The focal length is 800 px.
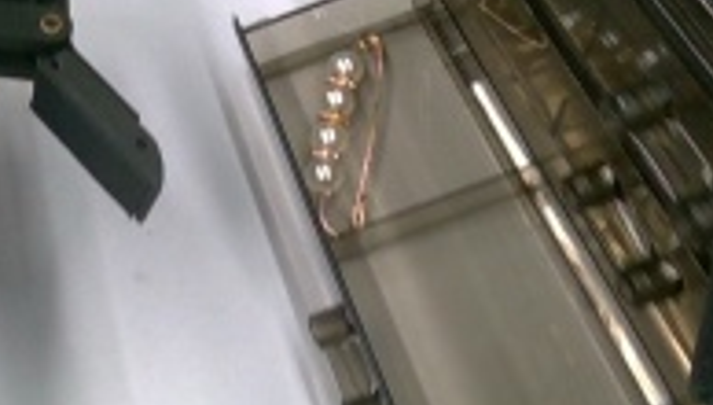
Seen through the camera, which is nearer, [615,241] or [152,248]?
[615,241]

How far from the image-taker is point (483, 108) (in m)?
0.269

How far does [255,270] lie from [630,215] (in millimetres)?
109

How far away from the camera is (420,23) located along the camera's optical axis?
11.21 inches

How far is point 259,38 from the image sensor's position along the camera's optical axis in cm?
25.8

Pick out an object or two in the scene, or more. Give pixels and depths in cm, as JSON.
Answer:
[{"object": "drawer", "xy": [479, 344], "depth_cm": 23.5}]

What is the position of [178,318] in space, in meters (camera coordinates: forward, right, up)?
(0.238, -0.054, -0.035)

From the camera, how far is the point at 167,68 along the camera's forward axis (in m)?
0.278

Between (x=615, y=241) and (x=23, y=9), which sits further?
(x=615, y=241)

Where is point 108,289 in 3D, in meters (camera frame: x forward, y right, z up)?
(0.241, -0.077, -0.027)

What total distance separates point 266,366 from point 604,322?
3.76 inches

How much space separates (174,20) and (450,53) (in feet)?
0.328

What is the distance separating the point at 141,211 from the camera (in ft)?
0.599

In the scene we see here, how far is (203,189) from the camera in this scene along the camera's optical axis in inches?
10.14

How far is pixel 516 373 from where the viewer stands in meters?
0.231

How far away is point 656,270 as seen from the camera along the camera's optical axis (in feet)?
0.613

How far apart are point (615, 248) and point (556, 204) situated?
2.43 inches

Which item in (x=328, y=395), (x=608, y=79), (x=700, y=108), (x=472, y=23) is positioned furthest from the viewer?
(x=472, y=23)
